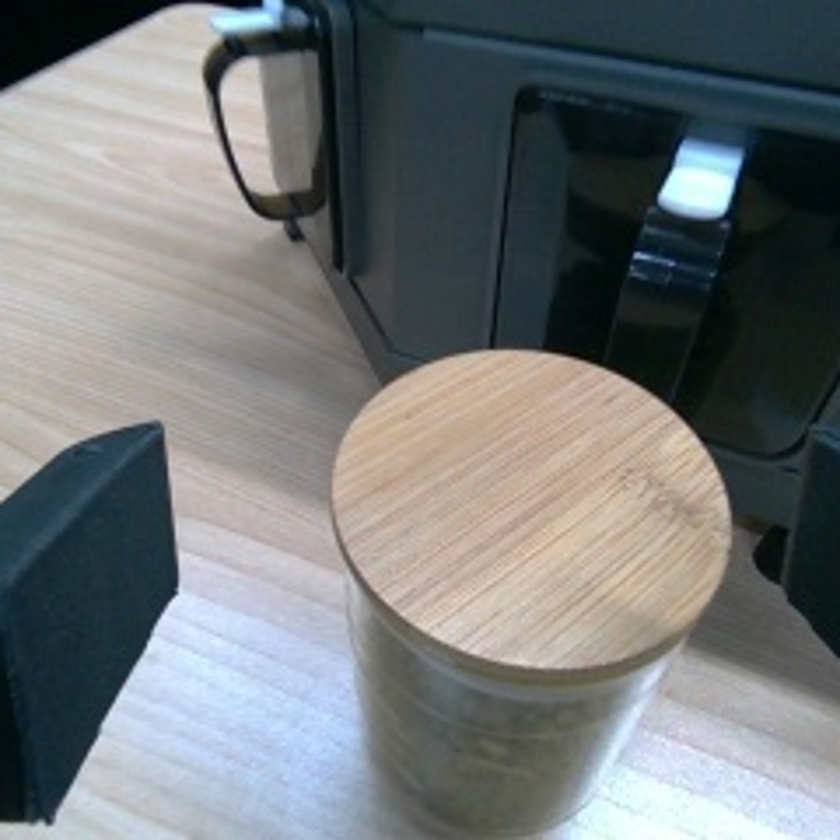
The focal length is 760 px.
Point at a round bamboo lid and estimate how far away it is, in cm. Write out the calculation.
Pixel: (533, 523)
Edge pixels: (354, 426), (705, 602)
Span in the image = √((705 - 354)² + (602 - 426)²) = 393 px
Physical span ≈ 6.5 cm
Depth = focal length × physical span / span in the image = 760 × 6.5 / 393 = 12.6 cm
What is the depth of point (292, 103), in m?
0.232
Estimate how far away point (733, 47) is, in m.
0.139
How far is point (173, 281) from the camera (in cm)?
31.0
